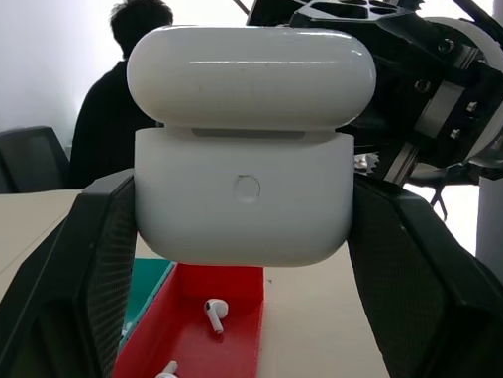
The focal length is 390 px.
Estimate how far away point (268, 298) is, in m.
0.37
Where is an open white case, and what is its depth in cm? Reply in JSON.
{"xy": [244, 197], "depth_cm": 8.5}
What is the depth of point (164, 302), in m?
0.33
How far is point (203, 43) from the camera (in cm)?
7.8
